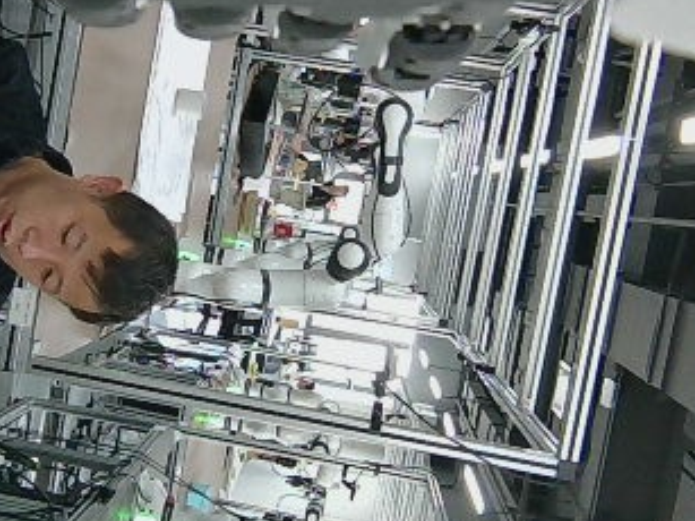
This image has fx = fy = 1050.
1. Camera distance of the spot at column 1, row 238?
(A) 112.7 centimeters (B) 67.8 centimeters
A
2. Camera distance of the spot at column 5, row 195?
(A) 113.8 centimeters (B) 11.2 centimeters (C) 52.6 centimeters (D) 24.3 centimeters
A
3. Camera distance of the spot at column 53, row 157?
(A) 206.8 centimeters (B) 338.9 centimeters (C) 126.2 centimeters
C
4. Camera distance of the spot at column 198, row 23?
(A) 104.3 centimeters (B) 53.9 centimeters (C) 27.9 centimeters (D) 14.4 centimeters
D
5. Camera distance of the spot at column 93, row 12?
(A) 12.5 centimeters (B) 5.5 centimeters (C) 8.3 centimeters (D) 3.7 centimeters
A
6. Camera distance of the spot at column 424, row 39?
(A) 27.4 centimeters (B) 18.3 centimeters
B
